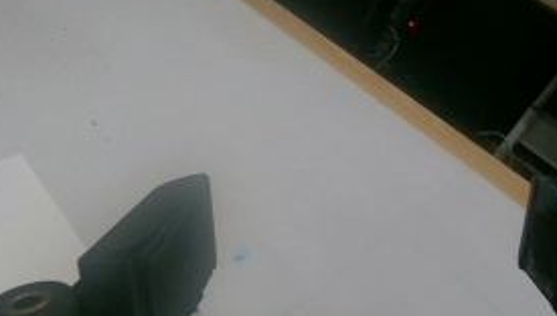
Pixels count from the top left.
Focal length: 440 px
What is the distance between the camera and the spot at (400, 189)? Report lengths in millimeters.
364 millimeters

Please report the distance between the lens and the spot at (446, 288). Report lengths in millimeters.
288 millimeters

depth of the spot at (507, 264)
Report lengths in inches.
13 inches

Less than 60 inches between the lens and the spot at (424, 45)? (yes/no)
No

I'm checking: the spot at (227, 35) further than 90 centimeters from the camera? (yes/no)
No

